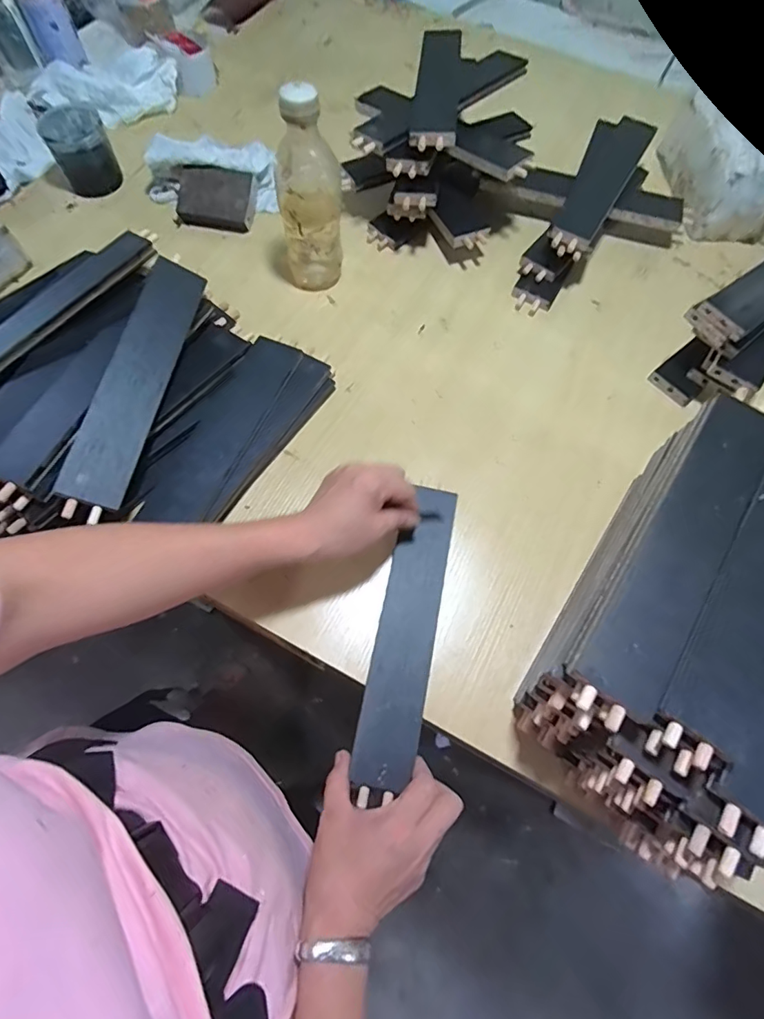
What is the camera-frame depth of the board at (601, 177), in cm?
67.0
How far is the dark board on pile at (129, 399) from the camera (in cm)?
50.0
